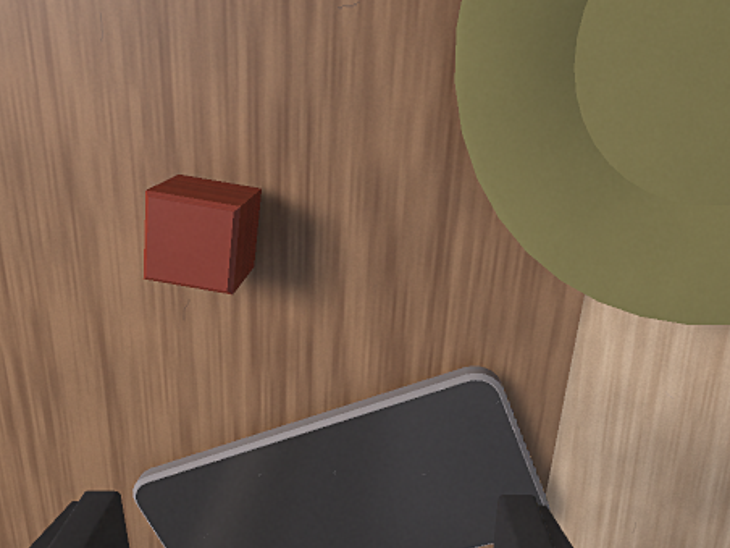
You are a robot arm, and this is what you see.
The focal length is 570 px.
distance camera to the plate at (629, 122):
0.171 metres.
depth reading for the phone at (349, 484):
0.221 metres.
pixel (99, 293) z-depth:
0.210 metres.
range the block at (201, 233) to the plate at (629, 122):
0.132 metres.
